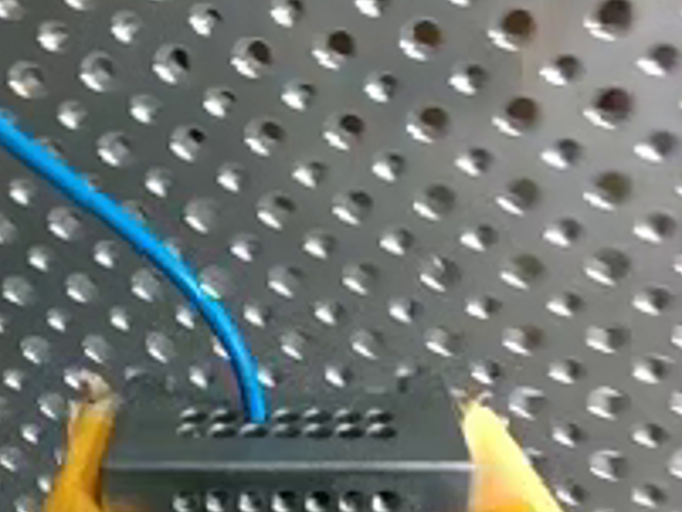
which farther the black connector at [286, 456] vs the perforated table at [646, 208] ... the perforated table
